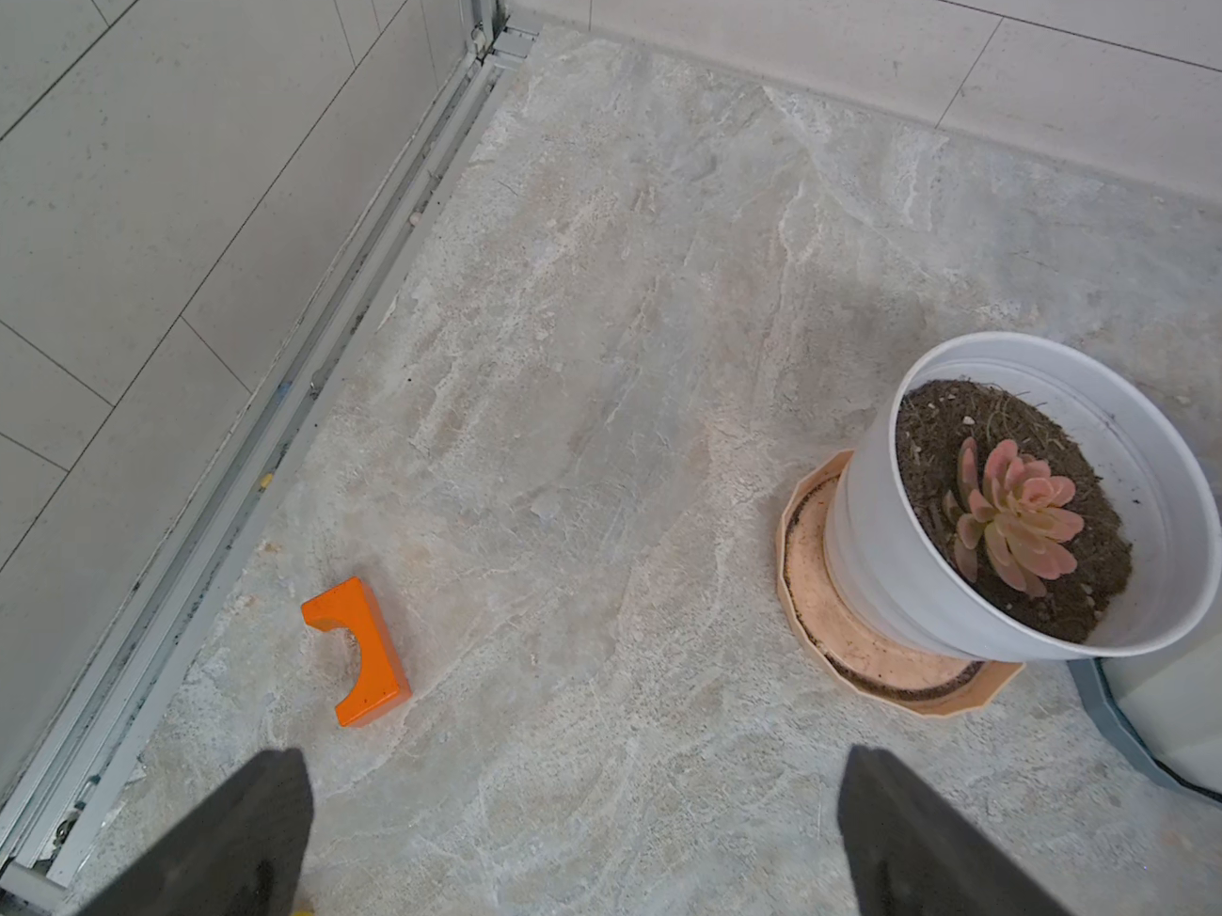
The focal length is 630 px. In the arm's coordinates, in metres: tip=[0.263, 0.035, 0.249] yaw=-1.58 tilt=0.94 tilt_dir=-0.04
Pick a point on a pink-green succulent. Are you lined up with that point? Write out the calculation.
Pink-green succulent: pixel (1013, 499)
Going straight down, the gripper lands at: (554, 758)
Error right in the image ≈ 0.190 m
Error up in the image ≈ 0.092 m
Image right, in the arm's axes = (cos(yaw), sin(yaw)) = (cos(-1.58), sin(-1.58)) = (-0.009, -1.000)
Image up, in the arm's axes = (-sin(yaw), cos(yaw)) = (1.000, -0.009)
Move = error right × image right + error up × image up = 0.190 × (-0.009, -1.000) + 0.092 × (1.000, -0.009) = (0.090, -0.191) m
Target = tip + move = (0.263, 0.035) + (0.090, -0.191) = (0.353, -0.156) m
Distance to move = √(0.090² + (-0.191)²) = 0.211 m
Lined up (within 0.02 m)? 0.211 ≥ 0.02, so no
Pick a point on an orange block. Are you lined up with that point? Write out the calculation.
Orange block: pixel (349, 609)
Going straight down, the gripper lands at: (554, 758)
Error right in the image ≈ -0.102 m
Error up in the image ≈ 0.061 m
Image right, in the arm's axes = (cos(yaw), sin(yaw)) = (cos(-1.58), sin(-1.58)) = (-0.009, -1.000)
Image up, in the arm's axes = (-sin(yaw), cos(yaw)) = (1.000, -0.009)
Move = error right × image right + error up × image up = -0.102 × (-0.009, -1.000) + 0.061 × (1.000, -0.009) = (0.062, 0.101) m
Target = tip + move = (0.263, 0.035) + (0.062, 0.101) = (0.325, 0.136) m
Distance to move = √(0.062² + 0.101²) = 0.119 m
Lined up (within 0.02 m)? 0.119 ≥ 0.02, so no
